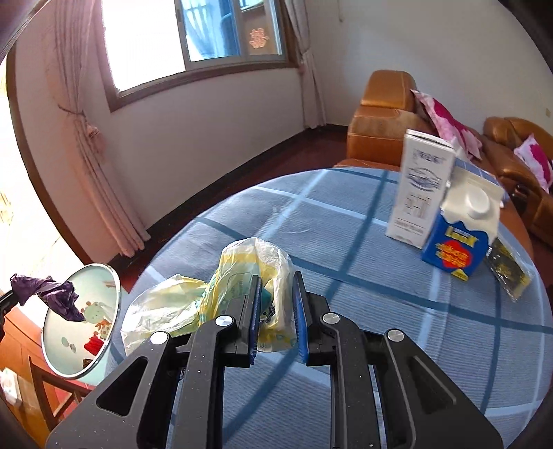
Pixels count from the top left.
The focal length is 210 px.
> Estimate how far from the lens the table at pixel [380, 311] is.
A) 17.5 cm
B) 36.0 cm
A
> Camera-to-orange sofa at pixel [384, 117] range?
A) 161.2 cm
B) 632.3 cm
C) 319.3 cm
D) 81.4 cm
D
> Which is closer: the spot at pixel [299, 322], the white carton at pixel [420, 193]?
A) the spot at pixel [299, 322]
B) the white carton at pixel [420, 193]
A
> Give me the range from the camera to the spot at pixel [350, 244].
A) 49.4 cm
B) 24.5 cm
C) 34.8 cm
B
